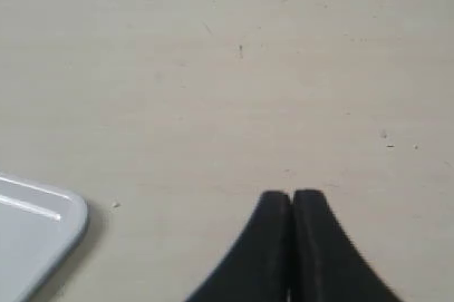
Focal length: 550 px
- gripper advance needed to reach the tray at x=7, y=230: 19.6 cm
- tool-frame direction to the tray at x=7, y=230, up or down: down
